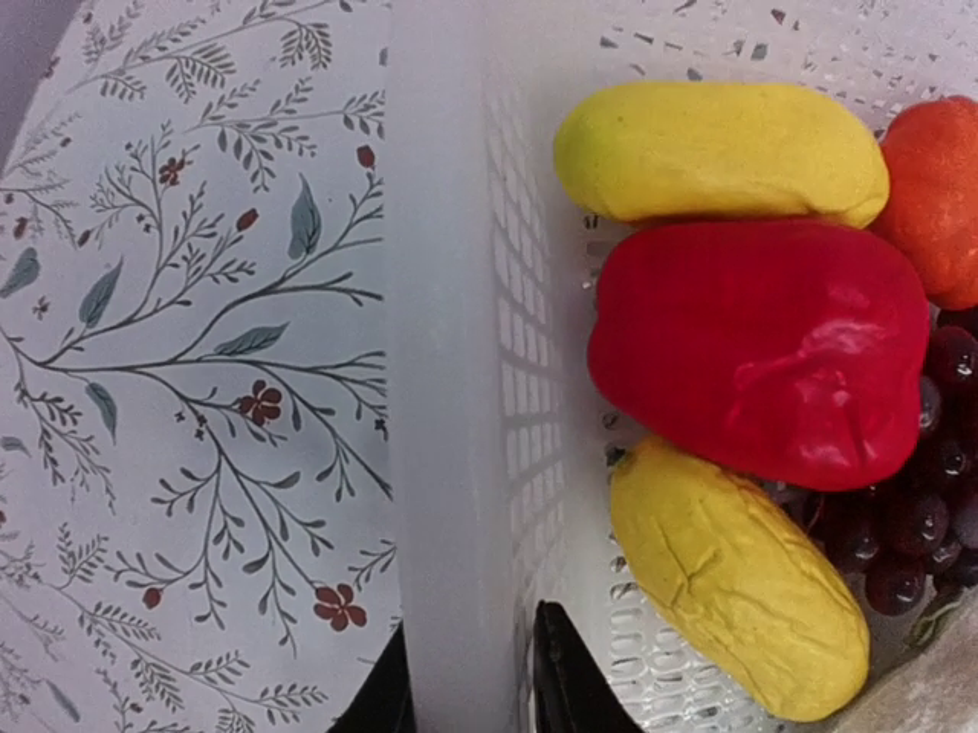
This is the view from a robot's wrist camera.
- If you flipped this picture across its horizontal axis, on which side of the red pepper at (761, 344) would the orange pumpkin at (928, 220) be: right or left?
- right
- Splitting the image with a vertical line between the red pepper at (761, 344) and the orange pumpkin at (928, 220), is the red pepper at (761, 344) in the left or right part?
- left
